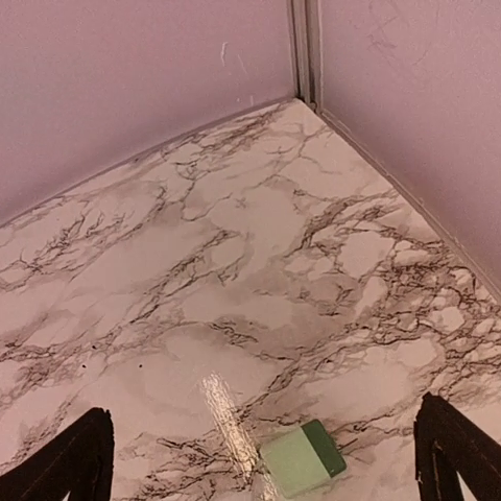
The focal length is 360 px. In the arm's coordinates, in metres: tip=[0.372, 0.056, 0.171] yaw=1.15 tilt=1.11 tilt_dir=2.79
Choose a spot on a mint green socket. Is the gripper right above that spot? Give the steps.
Mint green socket: at (302, 459)
Spot straight below the gripper: (286, 459)
Error right in the image ≈ 0.010 m
Error up in the image ≈ 0.000 m
Image right, in the arm's axes = (cos(yaw), sin(yaw)) = (cos(1.15), sin(1.15)) = (0.408, 0.913)
Image up, in the arm's axes = (-sin(yaw), cos(yaw)) = (-0.913, 0.408)
Move = error right × image right + error up × image up = 0.010 × (0.408, 0.913) + 0.000 × (-0.913, 0.408) = (0.004, 0.009) m
Goal = tip + move = (0.372, 0.056) + (0.004, 0.009) = (0.376, 0.065) m
Distance to move = √(0.004² + 0.009²) = 0.010 m
Lined up (within 0.02 m)? 0.010 < 0.02, so yes
